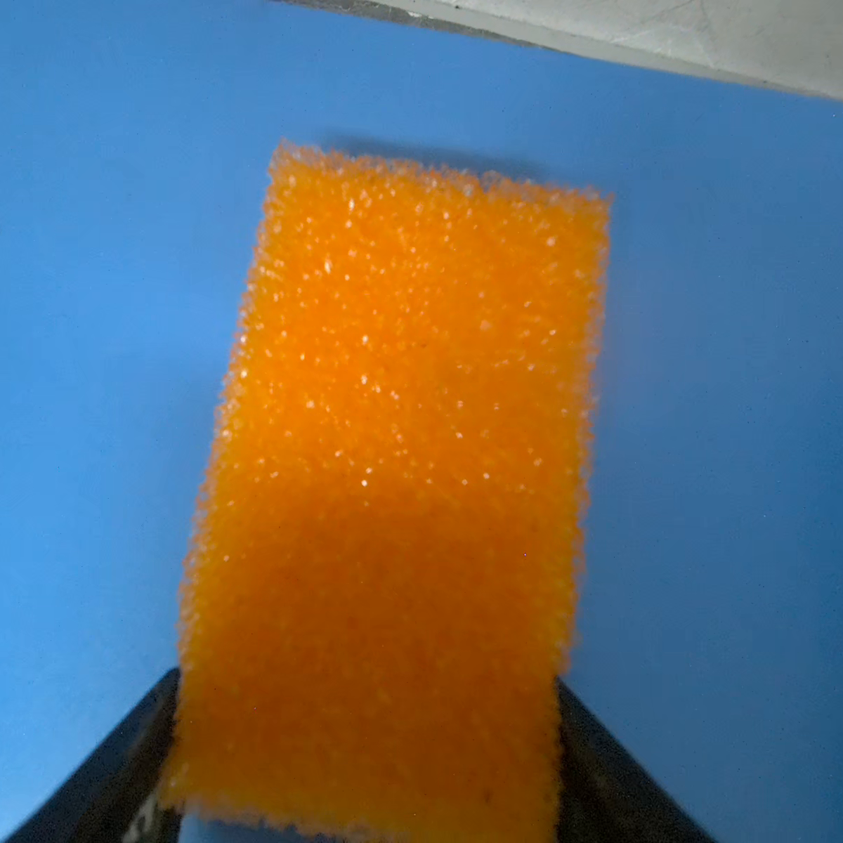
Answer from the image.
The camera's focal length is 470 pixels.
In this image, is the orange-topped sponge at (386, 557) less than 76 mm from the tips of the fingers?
Yep
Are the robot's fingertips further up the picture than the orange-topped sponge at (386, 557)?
Nope
